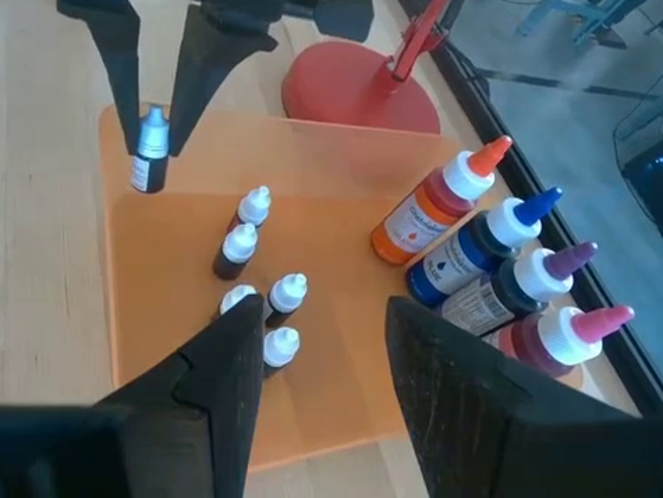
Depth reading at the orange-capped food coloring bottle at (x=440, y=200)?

About 29 centimeters.

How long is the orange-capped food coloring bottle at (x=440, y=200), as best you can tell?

12 centimeters end to end.

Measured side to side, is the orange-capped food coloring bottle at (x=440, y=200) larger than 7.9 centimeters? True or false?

false

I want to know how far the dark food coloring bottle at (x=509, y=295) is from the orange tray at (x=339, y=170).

Best guess: 14 centimeters.

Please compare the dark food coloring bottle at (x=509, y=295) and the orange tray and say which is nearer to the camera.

Going with the dark food coloring bottle.

